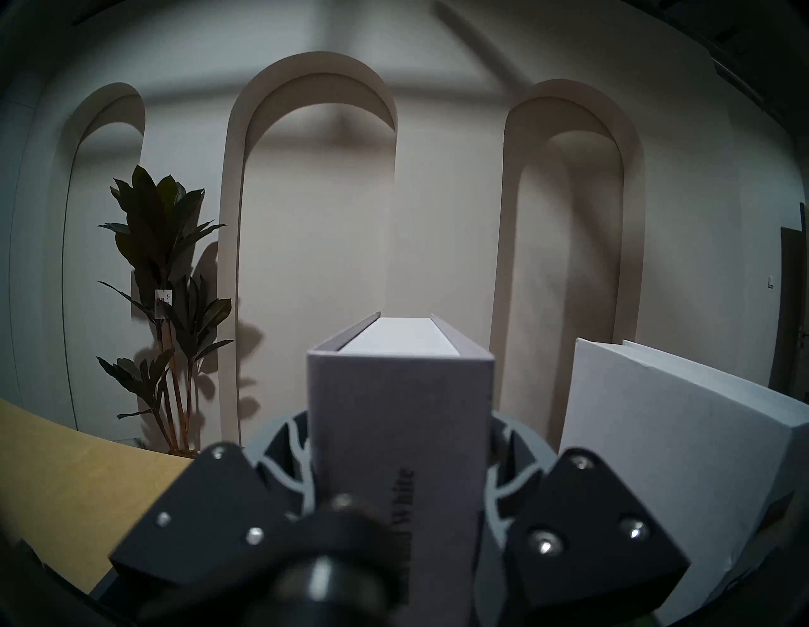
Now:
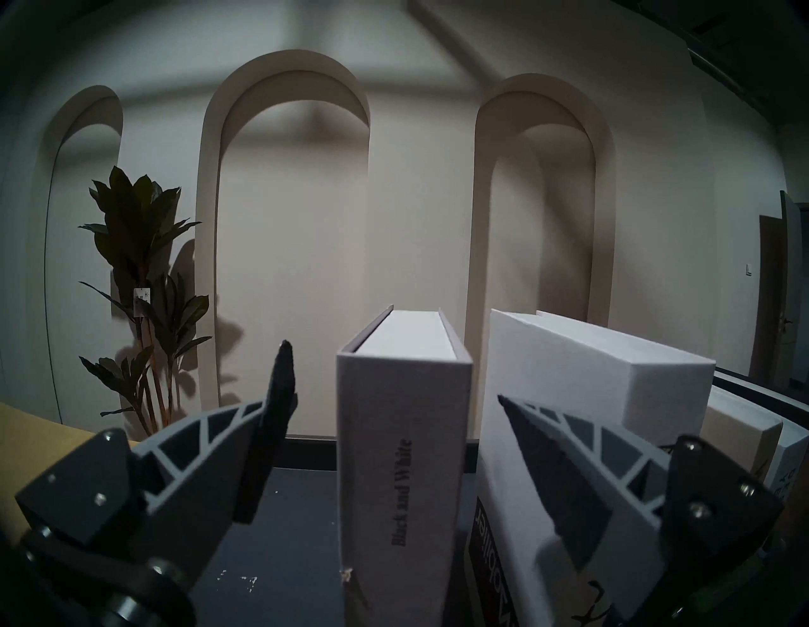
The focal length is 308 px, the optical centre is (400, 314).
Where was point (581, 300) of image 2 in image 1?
[608, 311]
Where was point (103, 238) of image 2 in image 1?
[124, 238]
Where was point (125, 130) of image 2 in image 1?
[148, 129]
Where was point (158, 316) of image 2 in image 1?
[179, 319]
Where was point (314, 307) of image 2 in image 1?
[336, 312]
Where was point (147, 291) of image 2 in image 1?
[168, 293]
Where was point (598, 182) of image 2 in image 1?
[626, 191]
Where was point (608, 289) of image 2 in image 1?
[636, 300]
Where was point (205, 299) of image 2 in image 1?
[227, 302]
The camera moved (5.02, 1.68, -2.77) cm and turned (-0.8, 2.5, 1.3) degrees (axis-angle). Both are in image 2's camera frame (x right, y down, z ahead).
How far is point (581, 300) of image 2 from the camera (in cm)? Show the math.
Match in image 1: (608, 311)
Lens distortion: too large to triangulate
Depth by eye ≈ 170.0 cm
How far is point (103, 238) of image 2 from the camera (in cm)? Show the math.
Match in image 1: (124, 238)
Lens distortion: too large to triangulate
Depth by eye ≈ 103.1 cm
